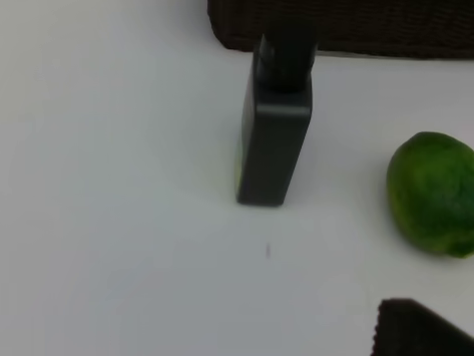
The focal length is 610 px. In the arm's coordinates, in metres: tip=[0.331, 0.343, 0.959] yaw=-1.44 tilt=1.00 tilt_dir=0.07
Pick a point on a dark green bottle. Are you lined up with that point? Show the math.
Dark green bottle: pixel (274, 135)
Spot straight below the gripper: below the picture
Error right in the picture: about 0.082 m
Error up in the picture: about 0.176 m
Picture right, in the arm's axes = (cos(yaw), sin(yaw)) = (cos(-1.44), sin(-1.44)) = (0.130, -0.991)
Picture up, in the arm's axes = (-sin(yaw), cos(yaw)) = (0.991, 0.130)
Move = error right * picture right + error up * picture up = 0.082 * (0.130, -0.991) + 0.176 * (0.991, 0.130) = (0.185, -0.058) m
Target = tip + move = (0.331, 0.343) + (0.185, -0.058) = (0.516, 0.285) m
Distance to move = sqrt(0.185^2 + (-0.058)^2) = 0.194 m
Lined up (within 0.02 m)? 0.194 >= 0.02, so no
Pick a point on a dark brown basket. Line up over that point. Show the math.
Dark brown basket: pixel (354, 0)
Spot straight below the gripper: below the picture
Error right in the picture: about 0.163 m
Error up in the picture: about 0.321 m
Picture right, in the arm's axes = (cos(yaw), sin(yaw)) = (cos(-1.44), sin(-1.44)) = (0.130, -0.991)
Picture up, in the arm's axes = (-sin(yaw), cos(yaw)) = (0.991, 0.130)
Move = error right * picture right + error up * picture up = 0.163 * (0.130, -0.991) + 0.321 * (0.991, 0.130) = (0.339, -0.120) m
Target = tip + move = (0.331, 0.343) + (0.339, -0.120) = (0.670, 0.223) m
Distance to move = sqrt(0.339^2 + (-0.120)^2) = 0.360 m
Already lined up (within 0.02 m)? 0.360 >= 0.02, so no
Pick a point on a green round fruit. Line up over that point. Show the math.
Green round fruit: pixel (433, 193)
Spot straight below the gripper: below the picture
Error right in the picture: about 0.186 m
Error up in the picture: about 0.158 m
Picture right, in the arm's axes = (cos(yaw), sin(yaw)) = (cos(-1.44), sin(-1.44)) = (0.130, -0.991)
Picture up, in the arm's axes = (-sin(yaw), cos(yaw)) = (0.991, 0.130)
Move = error right * picture right + error up * picture up = 0.186 * (0.130, -0.991) + 0.158 * (0.991, 0.130) = (0.181, -0.164) m
Target = tip + move = (0.331, 0.343) + (0.181, -0.164) = (0.512, 0.179) m
Distance to move = sqrt(0.181^2 + (-0.164)^2) = 0.244 m
Already lined up (within 0.02 m)? 0.244 >= 0.02, so no
